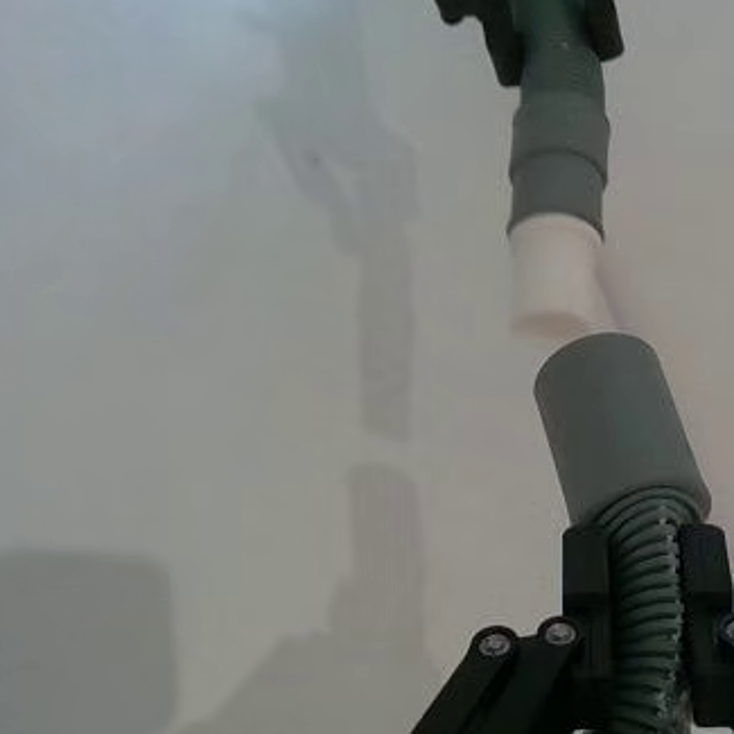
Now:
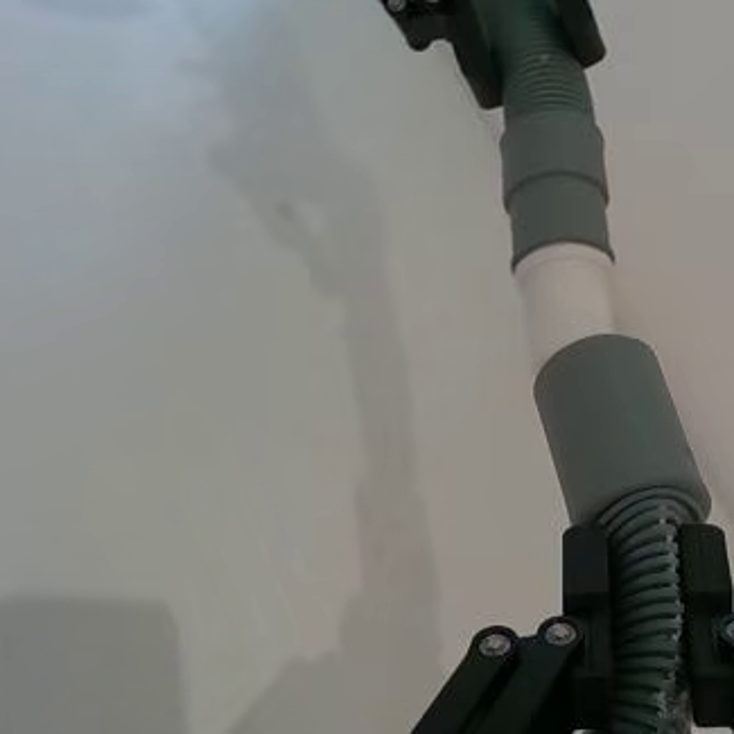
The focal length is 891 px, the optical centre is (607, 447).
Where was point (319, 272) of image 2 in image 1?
[337, 227]
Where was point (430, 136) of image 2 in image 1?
[468, 120]
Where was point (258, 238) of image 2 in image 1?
[283, 187]
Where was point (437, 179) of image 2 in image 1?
[468, 161]
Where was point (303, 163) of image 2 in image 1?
[340, 126]
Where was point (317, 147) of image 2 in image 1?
[356, 113]
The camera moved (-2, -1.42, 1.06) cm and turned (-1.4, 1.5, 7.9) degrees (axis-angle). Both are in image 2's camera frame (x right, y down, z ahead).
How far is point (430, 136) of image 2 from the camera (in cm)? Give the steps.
Match in image 1: (468, 120)
Lens distortion: small
Corrected for the turn = (468, 120) rotated by (1.4, -1.5, -7.9) degrees = (397, 118)
Parallax in x = 397 - 430 = -33 px
Pixels from centre = 397 - 607 = -210 px
Depth = (focal length × move right - pixels from centre × move ahead) / parallax = (891 × (-2) - (-210) × 1.06) / (-33) = (-1782 - (-222.6)) / (-33) = -1559.4 / (-33) = 47.3 cm
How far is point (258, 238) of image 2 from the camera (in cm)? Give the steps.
Match in image 1: (283, 187)
Lens distortion: small
Corrected for the turn = (283, 187) rotated by (1.4, -1.5, -7.9) degrees = (219, 210)
Parallax in x = 219 - 258 = -39 px
Pixels from centre = 219 - 607 = -388 px
Depth = (focal length × move right - pixels from centre × move ahead) / parallax = (891 × (-2) - (-388) × 1.06) / (-39) = (-1782 - (-411.28)) / (-39) = -1370.72 / (-39) = 35.1 cm
